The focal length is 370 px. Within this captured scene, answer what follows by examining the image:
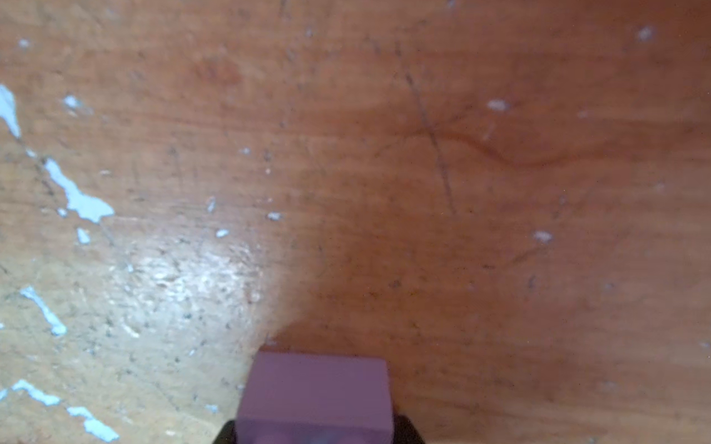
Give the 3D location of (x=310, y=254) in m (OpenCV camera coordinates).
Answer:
(-0.011, 0.007, 0.083)

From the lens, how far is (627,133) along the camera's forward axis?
2.99 inches

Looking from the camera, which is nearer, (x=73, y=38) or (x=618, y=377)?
(x=73, y=38)

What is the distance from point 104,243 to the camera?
0.266 ft

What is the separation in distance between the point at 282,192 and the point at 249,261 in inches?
0.69

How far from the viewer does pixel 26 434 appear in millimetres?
100

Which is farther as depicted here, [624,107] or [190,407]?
[190,407]

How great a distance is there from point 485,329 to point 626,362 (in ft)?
0.108

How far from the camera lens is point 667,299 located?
0.087m

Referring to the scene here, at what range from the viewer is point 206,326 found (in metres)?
0.088

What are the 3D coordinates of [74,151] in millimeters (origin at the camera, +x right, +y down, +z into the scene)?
(-61, -14, 74)

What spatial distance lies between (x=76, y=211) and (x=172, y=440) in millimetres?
65

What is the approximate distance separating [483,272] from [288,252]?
0.043 metres

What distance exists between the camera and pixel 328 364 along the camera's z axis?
0.089 meters

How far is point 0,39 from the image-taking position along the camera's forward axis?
0.067 meters

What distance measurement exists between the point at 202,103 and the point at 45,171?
0.130 ft

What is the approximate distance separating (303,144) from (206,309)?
4.4cm

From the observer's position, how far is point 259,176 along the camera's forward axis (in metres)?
0.077

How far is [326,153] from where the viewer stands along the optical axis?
76 millimetres

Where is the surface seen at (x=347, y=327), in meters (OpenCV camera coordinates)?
(-0.002, 0.023, 0.089)
